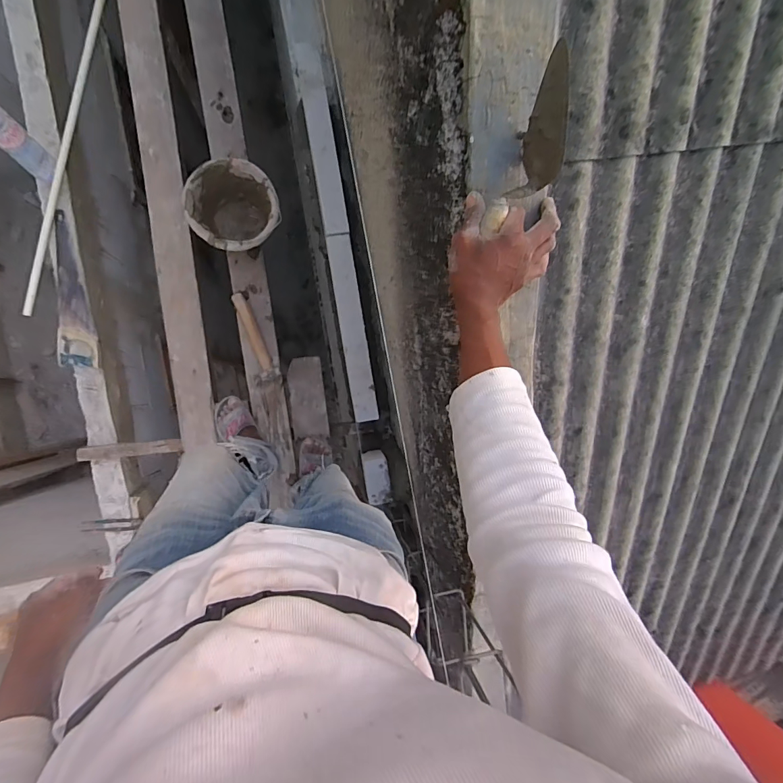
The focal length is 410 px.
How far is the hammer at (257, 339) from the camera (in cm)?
133.7
